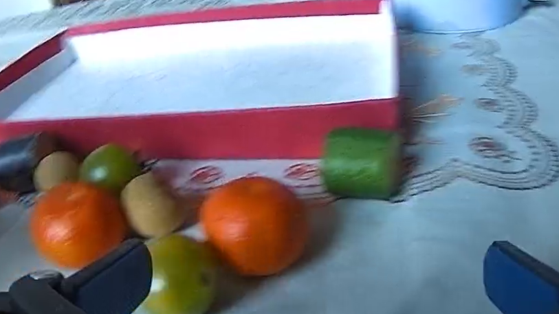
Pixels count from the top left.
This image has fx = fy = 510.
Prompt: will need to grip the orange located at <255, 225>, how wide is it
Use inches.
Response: 1.5 inches

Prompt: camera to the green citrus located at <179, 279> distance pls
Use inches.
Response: 6.7 inches

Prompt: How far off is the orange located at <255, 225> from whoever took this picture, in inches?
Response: 7.4 inches

